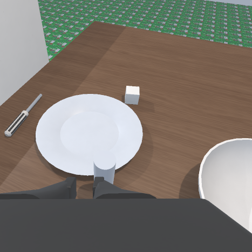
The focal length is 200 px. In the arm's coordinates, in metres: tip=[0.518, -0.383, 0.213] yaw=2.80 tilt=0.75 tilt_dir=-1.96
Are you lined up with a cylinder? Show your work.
Cylinder: pixel (104, 165)
Spot straight below the gripper: (89, 237)
Error right in the picture ≈ 0.017 m
Error up in the picture ≈ 0.056 m
Picture right, in the arm's axes = (cos(yaw), sin(yaw)) = (cos(2.80), sin(2.80)) = (-0.942, 0.335)
Picture up, in the arm's axes = (-sin(yaw), cos(yaw)) = (-0.335, -0.942)
Move = error right × picture right + error up × picture up = 0.017 × (-0.942, 0.335) + 0.056 × (-0.335, -0.942) = (-0.035, -0.047) m
Goal = tip + move = (0.518, -0.383) + (-0.035, -0.047) = (0.483, -0.430) m
Length of the move = √((-0.035)² + (-0.047)²) = 0.059 m
Lined up (within 0.02 m)? 0.059 ≥ 0.02, so no
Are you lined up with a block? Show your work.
Block: pixel (131, 95)
Spot straight below the gripper: (89, 237)
Error right in the picture ≈ 0.076 m
Error up in the picture ≈ 0.255 m
Picture right, in the arm's axes = (cos(yaw), sin(yaw)) = (cos(2.80), sin(2.80)) = (-0.942, 0.335)
Picture up, in the arm's axes = (-sin(yaw), cos(yaw)) = (-0.335, -0.942)
Move = error right × picture right + error up × picture up = 0.076 × (-0.942, 0.335) + 0.255 × (-0.335, -0.942) = (-0.157, -0.215) m
Goal = tip + move = (0.518, -0.383) + (-0.157, -0.215) = (0.361, -0.598) m
Length of the move = √((-0.157)² + (-0.215)²) = 0.266 m
Lined up (within 0.02 m)? 0.266 ≥ 0.02, so no
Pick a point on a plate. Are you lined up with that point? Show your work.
Plate: pixel (88, 132)
Spot straight below the gripper: (89, 237)
Error right in the picture ≈ -0.010 m
Error up in the picture ≈ 0.172 m
Picture right, in the arm's axes = (cos(yaw), sin(yaw)) = (cos(2.80), sin(2.80)) = (-0.942, 0.335)
Picture up, in the arm's axes = (-sin(yaw), cos(yaw)) = (-0.335, -0.942)
Move = error right × picture right + error up × picture up = -0.010 × (-0.942, 0.335) + 0.172 × (-0.335, -0.942) = (-0.048, -0.165) m
Goal = tip + move = (0.518, -0.383) + (-0.048, -0.165) = (0.470, -0.548) m
Length of the move = √((-0.048)² + (-0.165)²) = 0.172 m
Lined up (within 0.02 m)? 0.172 ≥ 0.02, so no
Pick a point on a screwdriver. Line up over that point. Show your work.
Screwdriver: pixel (20, 119)
Spot straight below the gripper: (89, 237)
Error right in the picture ≈ -0.139 m
Error up in the picture ≈ 0.194 m
Picture right, in the arm's axes = (cos(yaw), sin(yaw)) = (cos(2.80), sin(2.80)) = (-0.942, 0.335)
Picture up, in the arm's axes = (-sin(yaw), cos(yaw)) = (-0.335, -0.942)
Move = error right × picture right + error up × picture up = -0.139 × (-0.942, 0.335) + 0.194 × (-0.335, -0.942) = (0.066, -0.229) m
Goal = tip + move = (0.518, -0.383) + (0.066, -0.229) = (0.584, -0.612) m
Length of the move = √(0.066² + (-0.229)²) = 0.238 m
Lined up to begin with (within 0.02 m)? 0.238 ≥ 0.02, so no
